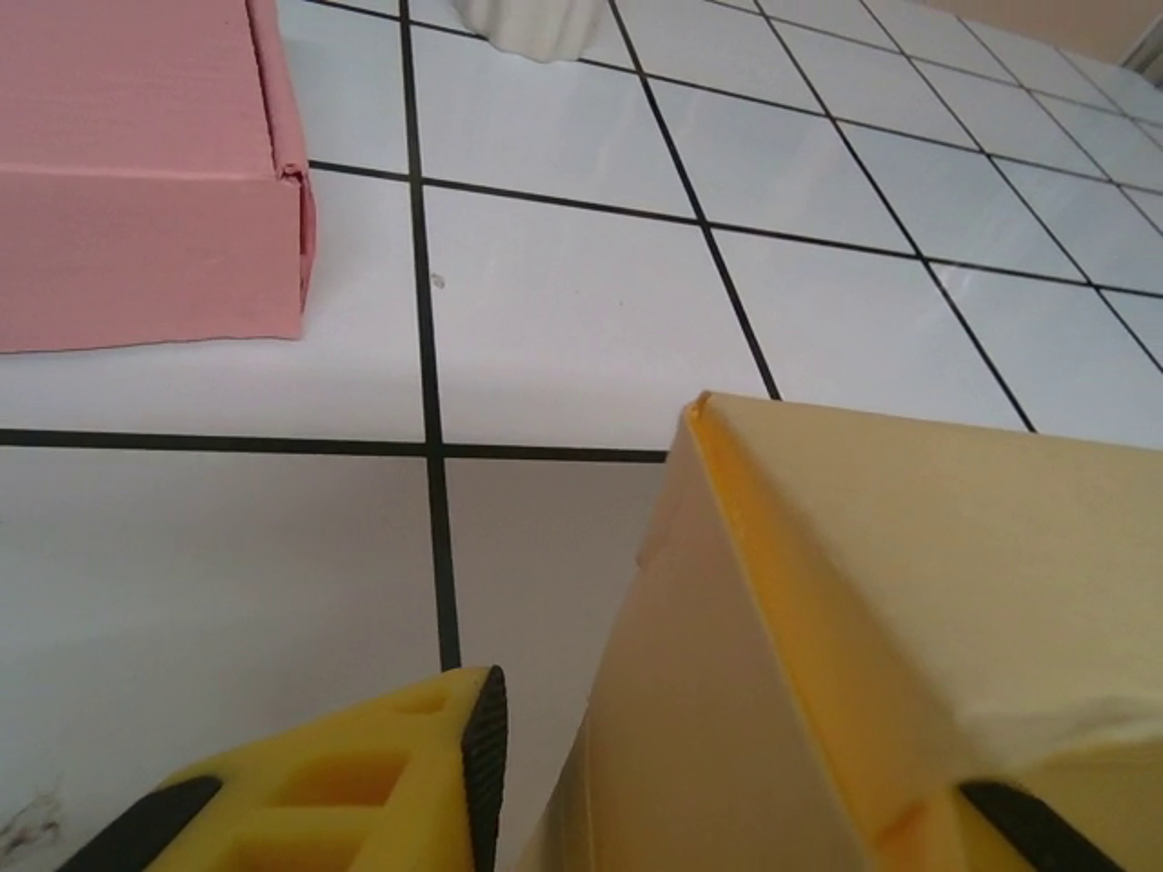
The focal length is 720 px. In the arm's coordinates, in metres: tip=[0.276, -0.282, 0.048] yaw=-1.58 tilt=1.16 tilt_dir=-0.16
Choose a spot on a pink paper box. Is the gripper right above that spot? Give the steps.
Pink paper box: pixel (159, 213)
Going straight down, the gripper lands at: (506, 780)
Error right in the picture ≈ -0.082 m
Error up in the picture ≈ 0.084 m
Picture right, in the arm's axes = (cos(yaw), sin(yaw)) = (cos(-1.58), sin(-1.58)) = (-0.009, -1.000)
Picture up, in the arm's axes = (-sin(yaw), cos(yaw)) = (1.000, -0.009)
Move = error right · picture right + error up · picture up = -0.082 · (-0.009, -1.000) + 0.084 · (1.000, -0.009) = (0.085, 0.081) m
Target = tip + move = (0.276, -0.282) + (0.085, 0.081) = (0.361, -0.201) m
Distance to move = √(0.085² + 0.081²) = 0.117 m
Lined up (within 0.02 m)? 0.117 ≥ 0.02, so no
